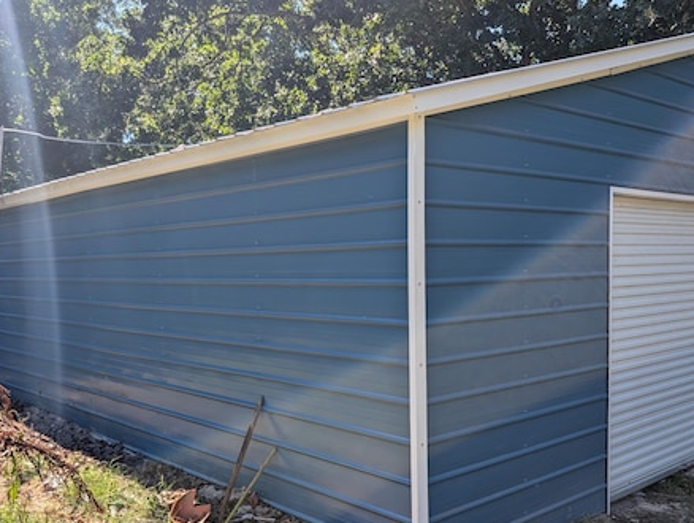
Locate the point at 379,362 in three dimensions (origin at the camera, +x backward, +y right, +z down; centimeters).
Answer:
(-337, 17, 52)

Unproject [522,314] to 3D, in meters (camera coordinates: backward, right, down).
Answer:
(-3.61, 0.96, 0.29)

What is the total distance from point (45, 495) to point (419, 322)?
117 inches

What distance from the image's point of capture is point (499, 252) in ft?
11.6

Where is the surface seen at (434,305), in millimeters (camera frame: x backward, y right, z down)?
(-3209, 427, 213)

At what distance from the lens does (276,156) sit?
13.4 ft

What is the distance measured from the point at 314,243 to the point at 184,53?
35.6 ft

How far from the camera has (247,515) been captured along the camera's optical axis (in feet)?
13.1

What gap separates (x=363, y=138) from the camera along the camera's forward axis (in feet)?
11.4

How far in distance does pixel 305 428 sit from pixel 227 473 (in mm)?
961

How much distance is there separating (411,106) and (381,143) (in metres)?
0.31

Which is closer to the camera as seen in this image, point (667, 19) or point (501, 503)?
point (501, 503)

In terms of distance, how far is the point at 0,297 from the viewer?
25.5ft

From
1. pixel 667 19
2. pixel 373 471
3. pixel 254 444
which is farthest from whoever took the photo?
pixel 667 19

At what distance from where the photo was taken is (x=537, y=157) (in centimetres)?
377

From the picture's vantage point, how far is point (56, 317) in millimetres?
6672

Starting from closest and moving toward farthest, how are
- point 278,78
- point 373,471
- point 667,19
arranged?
point 373,471, point 667,19, point 278,78

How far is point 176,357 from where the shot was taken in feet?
16.5

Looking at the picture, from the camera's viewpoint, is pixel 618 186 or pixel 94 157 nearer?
pixel 618 186

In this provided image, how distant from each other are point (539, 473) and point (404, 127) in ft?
6.76

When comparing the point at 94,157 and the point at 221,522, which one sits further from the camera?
the point at 94,157

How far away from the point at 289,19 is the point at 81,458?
8.91 meters

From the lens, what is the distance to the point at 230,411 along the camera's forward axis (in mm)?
4475
